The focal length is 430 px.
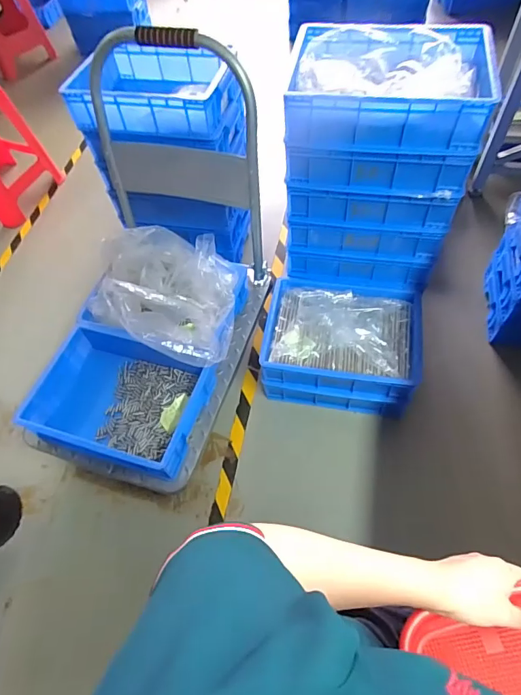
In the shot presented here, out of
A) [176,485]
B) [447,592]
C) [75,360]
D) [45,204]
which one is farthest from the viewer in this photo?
[45,204]

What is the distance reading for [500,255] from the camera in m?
1.325

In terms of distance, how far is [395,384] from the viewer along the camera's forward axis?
1095 mm

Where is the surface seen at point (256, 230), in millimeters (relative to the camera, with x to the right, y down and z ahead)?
(-10, -320, 1190)

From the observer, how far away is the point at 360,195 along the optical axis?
1.000m

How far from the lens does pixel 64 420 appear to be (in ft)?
3.646

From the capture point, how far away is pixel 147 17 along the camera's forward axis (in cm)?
230.3

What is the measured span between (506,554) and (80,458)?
948 mm

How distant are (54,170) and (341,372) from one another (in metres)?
1.565

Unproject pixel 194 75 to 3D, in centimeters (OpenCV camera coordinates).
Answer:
(-19.0, -77.7, 124.2)

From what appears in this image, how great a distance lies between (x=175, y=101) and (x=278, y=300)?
0.558 metres

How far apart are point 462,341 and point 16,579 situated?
144.7 centimetres

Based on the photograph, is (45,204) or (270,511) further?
(45,204)

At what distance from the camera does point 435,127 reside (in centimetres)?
83.8

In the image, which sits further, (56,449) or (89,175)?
(89,175)

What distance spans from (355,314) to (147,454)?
656 mm

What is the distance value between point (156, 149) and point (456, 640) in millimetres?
1193

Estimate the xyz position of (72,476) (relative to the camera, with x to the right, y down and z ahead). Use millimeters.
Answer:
(-521, 357, 1204)

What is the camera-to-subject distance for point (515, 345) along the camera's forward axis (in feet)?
3.995

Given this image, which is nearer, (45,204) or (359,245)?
(359,245)

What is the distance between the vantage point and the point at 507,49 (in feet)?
4.471

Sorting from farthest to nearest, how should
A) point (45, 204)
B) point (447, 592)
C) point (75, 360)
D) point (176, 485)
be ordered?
point (45, 204) → point (75, 360) → point (176, 485) → point (447, 592)

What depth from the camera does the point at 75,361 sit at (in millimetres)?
1171
